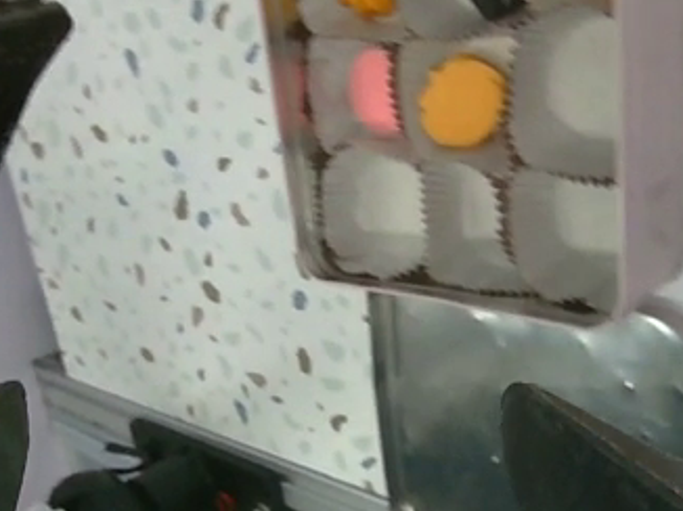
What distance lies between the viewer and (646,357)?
0.387m

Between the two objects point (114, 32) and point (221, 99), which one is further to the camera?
point (114, 32)

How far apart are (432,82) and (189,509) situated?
42.4 cm

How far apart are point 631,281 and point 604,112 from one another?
0.256 feet

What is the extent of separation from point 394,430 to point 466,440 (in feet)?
0.176

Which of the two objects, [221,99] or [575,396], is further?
[221,99]

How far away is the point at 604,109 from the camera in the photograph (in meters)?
0.360

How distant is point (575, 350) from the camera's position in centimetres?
41.2

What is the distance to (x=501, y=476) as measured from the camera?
46.8 cm

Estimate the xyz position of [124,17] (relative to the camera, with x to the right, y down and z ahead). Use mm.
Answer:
(-154, -167, 579)

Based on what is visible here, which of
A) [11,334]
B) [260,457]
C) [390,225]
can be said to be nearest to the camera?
[390,225]

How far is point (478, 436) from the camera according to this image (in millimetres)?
471

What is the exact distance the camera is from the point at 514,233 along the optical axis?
1.237 feet

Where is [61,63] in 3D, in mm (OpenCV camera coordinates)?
(-226, -155, 657)

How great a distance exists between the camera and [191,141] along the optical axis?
0.572 metres

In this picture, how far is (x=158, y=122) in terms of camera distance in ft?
1.937

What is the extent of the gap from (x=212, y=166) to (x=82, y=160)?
0.571ft

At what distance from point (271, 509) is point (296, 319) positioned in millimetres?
174

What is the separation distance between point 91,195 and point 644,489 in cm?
64.9

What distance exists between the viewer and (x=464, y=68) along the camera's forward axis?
38.3 cm

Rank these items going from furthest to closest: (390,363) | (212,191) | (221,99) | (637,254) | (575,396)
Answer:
(212,191)
(221,99)
(390,363)
(575,396)
(637,254)

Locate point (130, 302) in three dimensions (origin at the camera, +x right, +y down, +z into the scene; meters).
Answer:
(-0.183, 0.041, 0.702)

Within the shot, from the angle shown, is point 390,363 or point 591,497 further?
point 390,363
